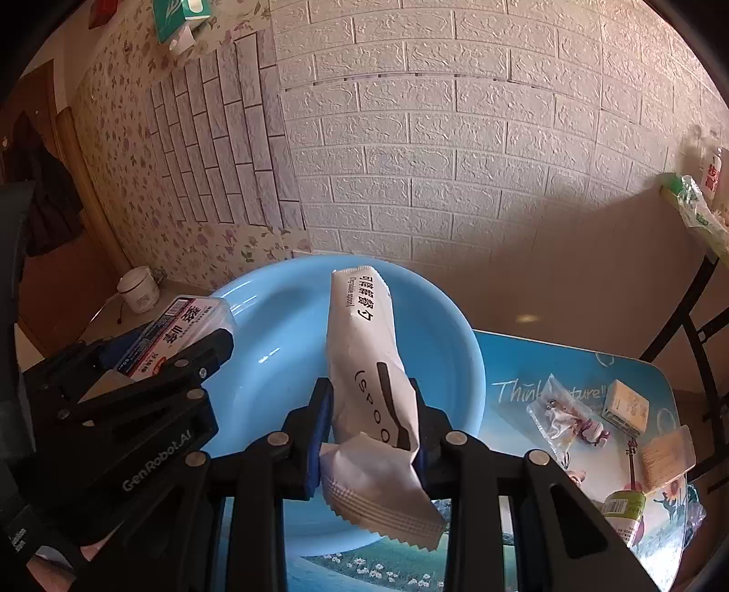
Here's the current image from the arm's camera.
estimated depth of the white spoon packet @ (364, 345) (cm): 11.0
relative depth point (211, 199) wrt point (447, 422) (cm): 70.6
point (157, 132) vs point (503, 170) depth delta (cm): 17.0
